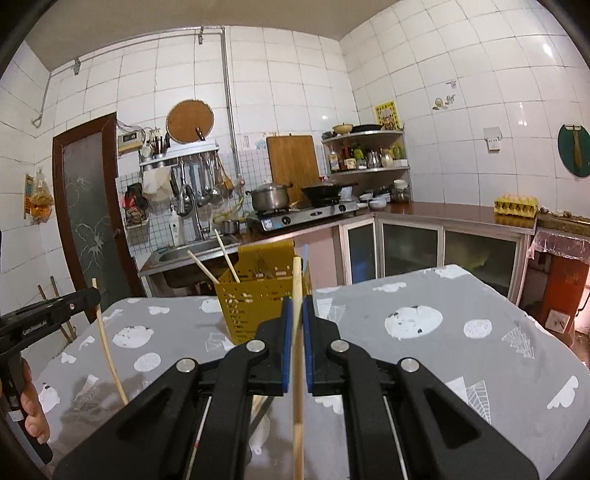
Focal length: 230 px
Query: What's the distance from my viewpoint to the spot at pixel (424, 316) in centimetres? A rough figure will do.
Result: 36 cm
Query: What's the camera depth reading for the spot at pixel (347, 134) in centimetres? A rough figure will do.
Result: 173 cm
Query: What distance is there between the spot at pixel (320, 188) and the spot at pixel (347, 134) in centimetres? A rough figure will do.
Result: 64 cm
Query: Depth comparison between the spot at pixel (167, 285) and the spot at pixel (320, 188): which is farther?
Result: the spot at pixel (320, 188)
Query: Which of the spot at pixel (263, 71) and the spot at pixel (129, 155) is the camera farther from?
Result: the spot at pixel (263, 71)
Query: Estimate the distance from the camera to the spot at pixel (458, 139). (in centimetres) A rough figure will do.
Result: 124 cm
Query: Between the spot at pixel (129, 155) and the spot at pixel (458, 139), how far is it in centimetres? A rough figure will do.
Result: 242 cm
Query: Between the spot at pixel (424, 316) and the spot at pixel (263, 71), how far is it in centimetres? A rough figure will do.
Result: 210 cm
